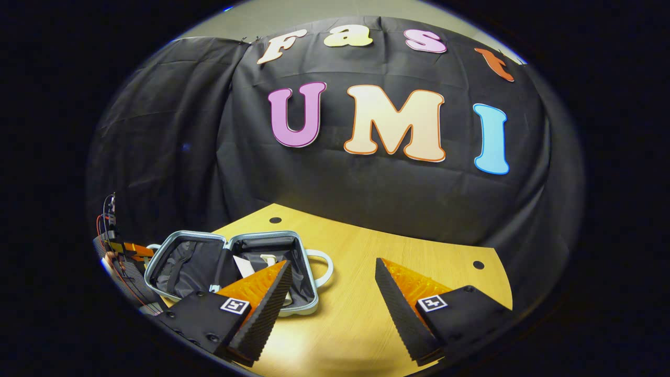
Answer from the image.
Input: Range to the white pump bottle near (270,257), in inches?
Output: Close to 16.6 in.
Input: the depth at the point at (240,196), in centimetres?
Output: 90.3 cm from the camera.
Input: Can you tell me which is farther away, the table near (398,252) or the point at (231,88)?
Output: The point at (231,88), I'd say.
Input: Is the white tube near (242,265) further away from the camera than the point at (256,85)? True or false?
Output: false
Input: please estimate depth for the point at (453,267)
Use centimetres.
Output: About 40.3 cm from the camera.
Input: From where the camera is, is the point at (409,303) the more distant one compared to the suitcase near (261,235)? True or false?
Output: false
